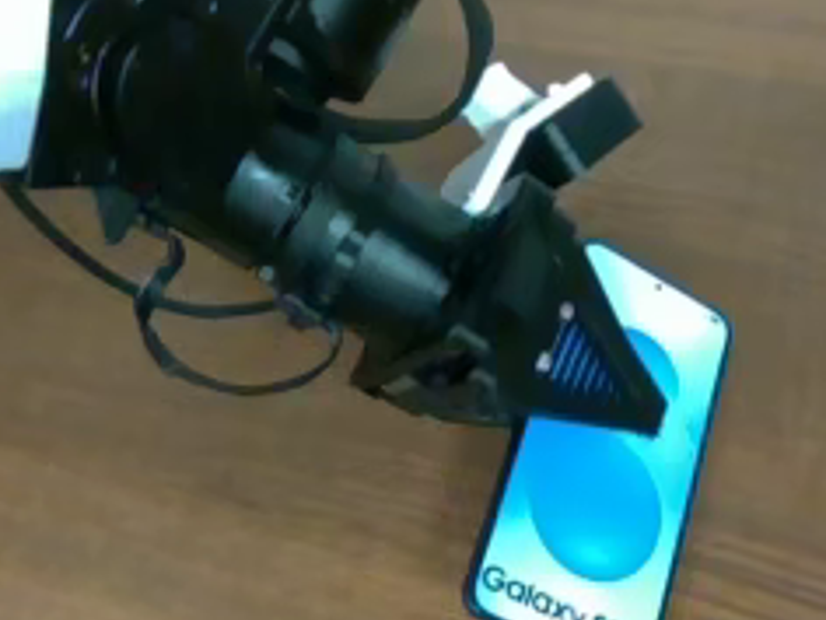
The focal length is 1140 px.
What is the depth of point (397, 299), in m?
0.370
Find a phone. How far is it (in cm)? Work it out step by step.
Position in the image: (572, 576)
Endpoints: (520, 431), (696, 489)
Apparent size = sqrt((696 - 520)**2 + (489 - 431)**2) = 185 px
True size ~ 7.1 cm
Depth = focal length * true size / apparent size = 1140 * 7.1 / 185 = 43.8 cm
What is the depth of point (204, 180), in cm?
34.5
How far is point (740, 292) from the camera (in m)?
0.488
